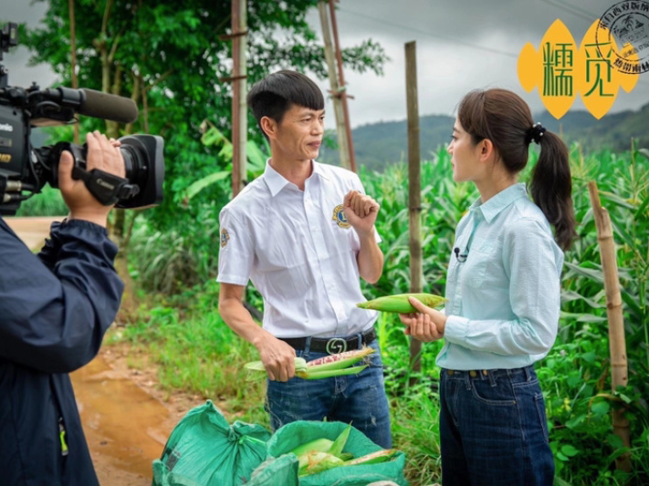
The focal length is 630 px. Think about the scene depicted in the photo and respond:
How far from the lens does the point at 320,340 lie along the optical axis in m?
2.13

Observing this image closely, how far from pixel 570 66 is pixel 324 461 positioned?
2095mm

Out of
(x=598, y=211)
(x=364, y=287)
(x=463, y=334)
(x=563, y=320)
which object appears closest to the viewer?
(x=463, y=334)

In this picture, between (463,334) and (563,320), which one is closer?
(463,334)

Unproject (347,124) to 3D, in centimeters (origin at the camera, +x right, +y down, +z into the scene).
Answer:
(19, -97, 515)

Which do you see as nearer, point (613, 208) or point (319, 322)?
point (319, 322)

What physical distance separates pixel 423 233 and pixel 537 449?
117 inches

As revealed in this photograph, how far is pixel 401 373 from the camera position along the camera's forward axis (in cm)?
400

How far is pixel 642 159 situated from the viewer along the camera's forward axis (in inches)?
293

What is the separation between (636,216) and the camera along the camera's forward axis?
2831mm

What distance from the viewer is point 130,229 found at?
6.16m

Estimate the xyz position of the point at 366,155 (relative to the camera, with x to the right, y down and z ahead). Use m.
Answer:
(0.60, -1.25, 9.03)

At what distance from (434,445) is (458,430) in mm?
1150

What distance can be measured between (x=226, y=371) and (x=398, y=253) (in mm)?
1563

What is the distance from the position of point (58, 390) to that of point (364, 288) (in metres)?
3.55

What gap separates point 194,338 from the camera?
17.6 feet

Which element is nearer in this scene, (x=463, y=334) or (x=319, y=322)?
(x=463, y=334)

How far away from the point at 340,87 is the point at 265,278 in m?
3.35

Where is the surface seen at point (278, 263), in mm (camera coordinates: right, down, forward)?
(-157, 69, 2161)

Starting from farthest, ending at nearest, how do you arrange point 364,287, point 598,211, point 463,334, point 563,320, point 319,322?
point 364,287
point 563,320
point 598,211
point 319,322
point 463,334

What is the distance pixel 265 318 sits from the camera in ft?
7.37

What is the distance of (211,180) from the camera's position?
5613mm

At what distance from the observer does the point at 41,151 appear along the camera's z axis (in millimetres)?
1343
